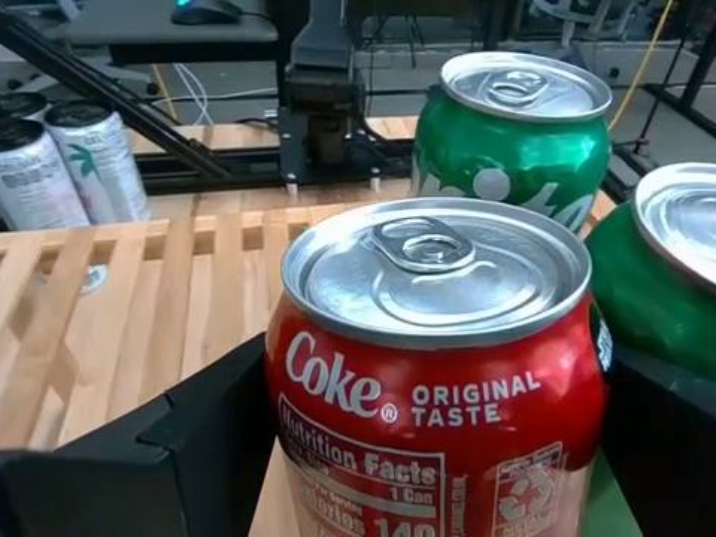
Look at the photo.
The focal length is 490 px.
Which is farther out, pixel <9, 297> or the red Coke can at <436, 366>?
Between pixel <9, 297> and the red Coke can at <436, 366>, the one lying at greater depth is pixel <9, 297>.
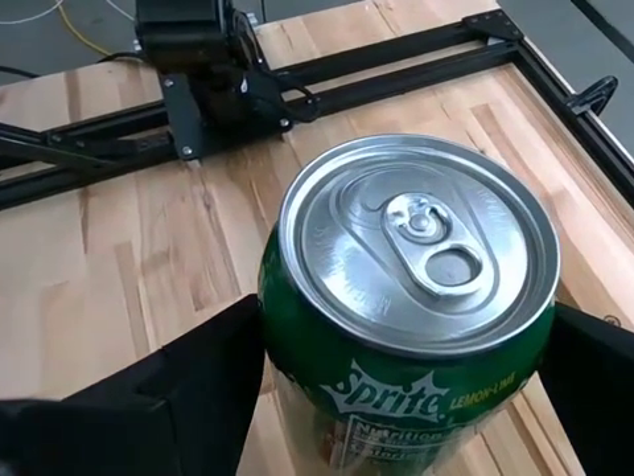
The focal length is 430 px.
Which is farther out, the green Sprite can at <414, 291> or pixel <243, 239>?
Between the green Sprite can at <414, 291> and pixel <243, 239>, the one lying at greater depth is pixel <243, 239>.
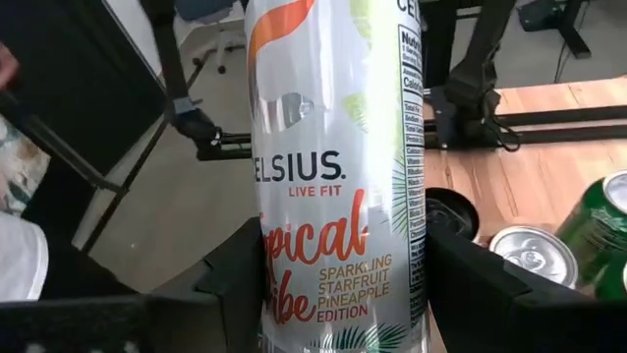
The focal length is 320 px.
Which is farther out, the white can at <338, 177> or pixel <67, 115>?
Between the white can at <338, 177> and pixel <67, 115>, the one lying at greater depth is pixel <67, 115>.
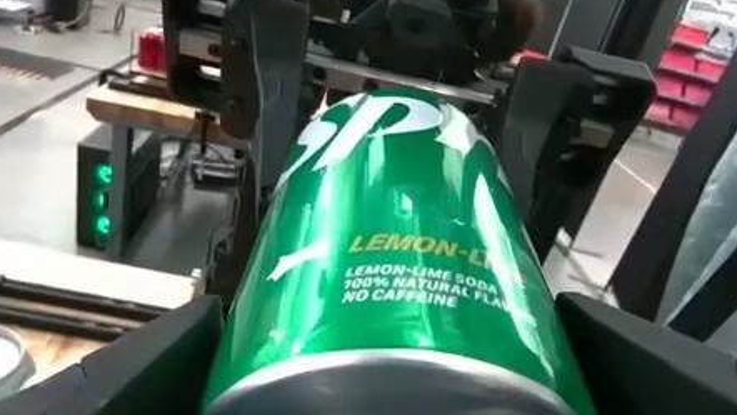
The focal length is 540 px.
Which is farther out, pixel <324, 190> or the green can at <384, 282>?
Between pixel <324, 190> and the green can at <384, 282>, the one lying at greater depth is pixel <324, 190>.
